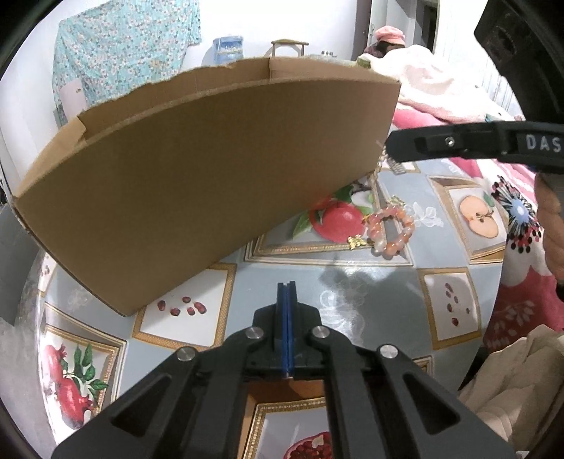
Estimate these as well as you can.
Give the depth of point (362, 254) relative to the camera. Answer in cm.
15.7 cm.
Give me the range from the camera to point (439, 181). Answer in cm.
21.9 cm.
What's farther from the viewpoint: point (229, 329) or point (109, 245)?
Point (229, 329).
